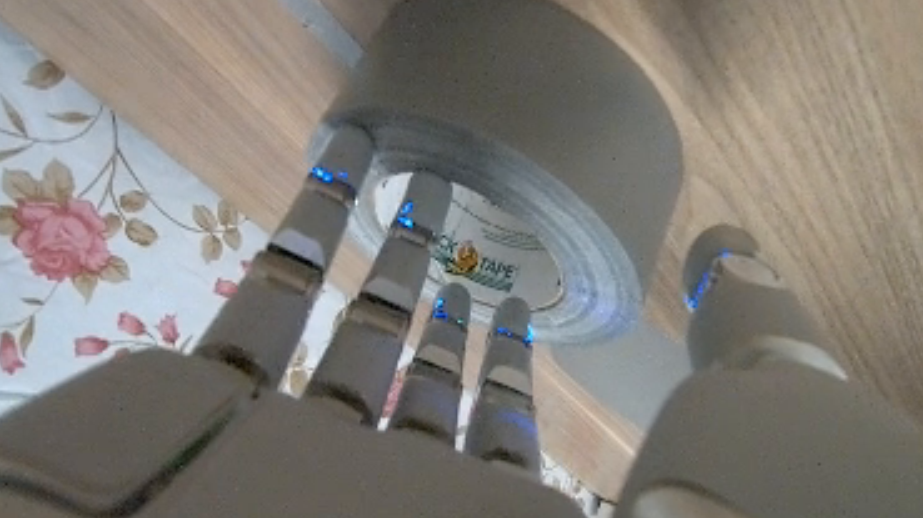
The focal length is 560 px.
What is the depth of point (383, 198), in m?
0.200
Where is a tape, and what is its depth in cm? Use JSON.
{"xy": [501, 98], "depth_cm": 15.4}
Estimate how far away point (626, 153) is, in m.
0.163
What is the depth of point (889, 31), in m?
0.129
